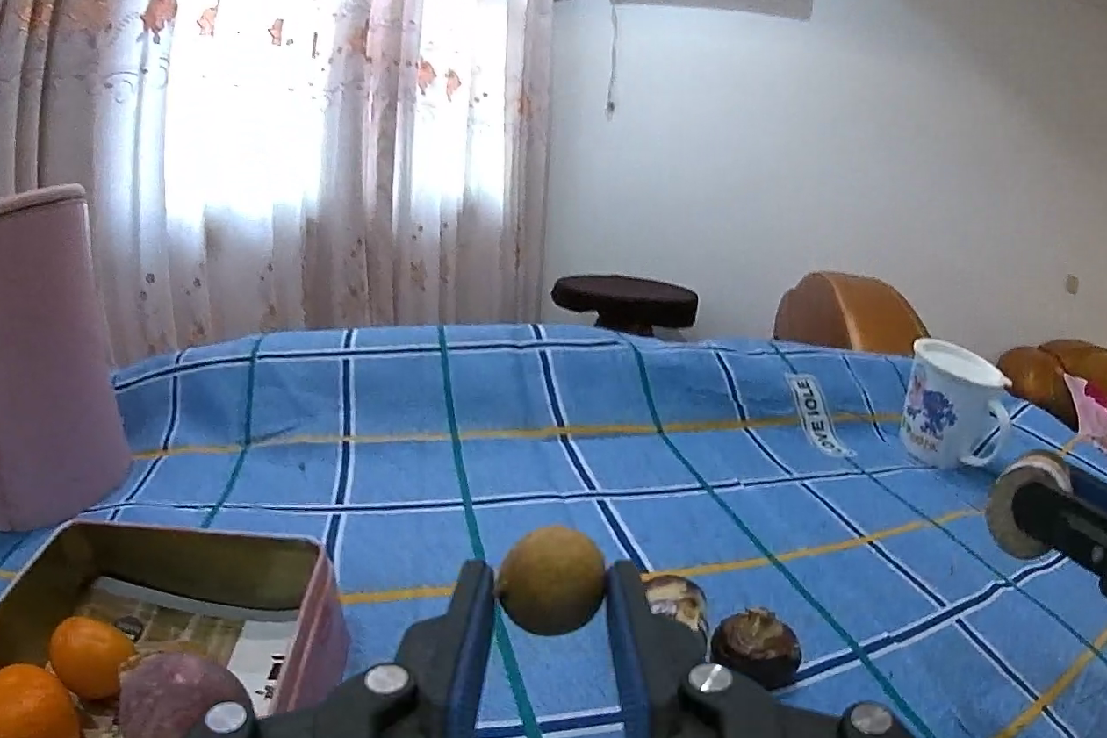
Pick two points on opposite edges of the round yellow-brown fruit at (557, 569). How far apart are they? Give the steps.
Physical size: about 2.5 cm
Endpoints: (527, 630), (577, 531)
Size in pixels = sqrt((577 - 527)^2 + (630 - 531)^2) = 111 px
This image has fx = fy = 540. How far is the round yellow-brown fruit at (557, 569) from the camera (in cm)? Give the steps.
Distance from the camera = focal length * physical size / size in pixels = 540 * 2.5 / 111 = 12.2 cm
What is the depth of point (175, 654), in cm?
13.0
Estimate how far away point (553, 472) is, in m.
0.352
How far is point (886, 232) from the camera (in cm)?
201.6
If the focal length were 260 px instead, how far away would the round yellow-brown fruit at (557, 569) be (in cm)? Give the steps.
Distance from the camera = focal length * physical size / size in pixels = 260 * 2.5 / 111 = 5.9 cm
